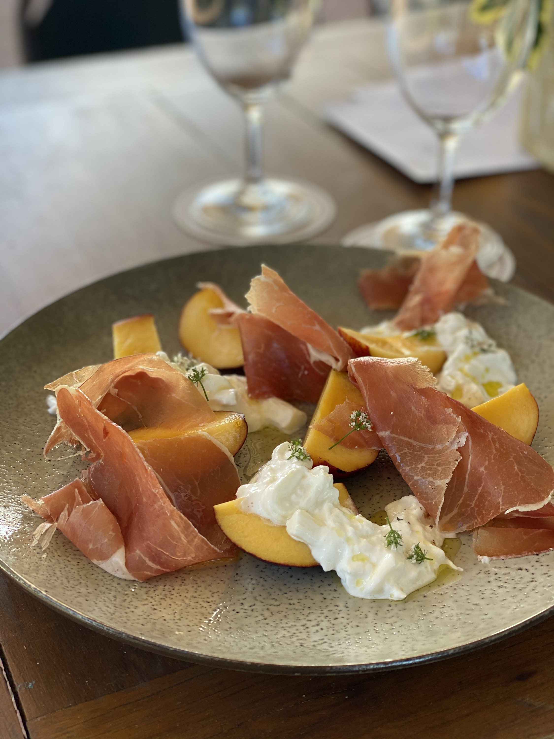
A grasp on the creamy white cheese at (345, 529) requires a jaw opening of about 4.3 centimetres.
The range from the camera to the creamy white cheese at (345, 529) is 45.8 centimetres.
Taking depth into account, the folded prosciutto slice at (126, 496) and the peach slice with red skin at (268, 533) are 6.0 centimetres apart.
